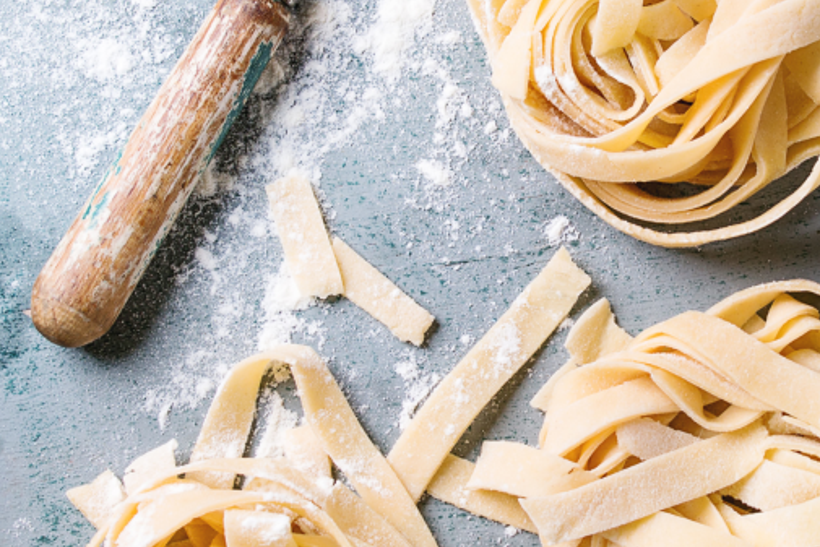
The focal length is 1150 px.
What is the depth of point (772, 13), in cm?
26.2
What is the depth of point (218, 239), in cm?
29.6
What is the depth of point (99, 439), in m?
0.297
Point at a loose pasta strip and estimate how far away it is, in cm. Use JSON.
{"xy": [486, 372], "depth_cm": 28.9}
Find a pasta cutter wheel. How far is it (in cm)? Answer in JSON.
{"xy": [241, 38], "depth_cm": 27.6}
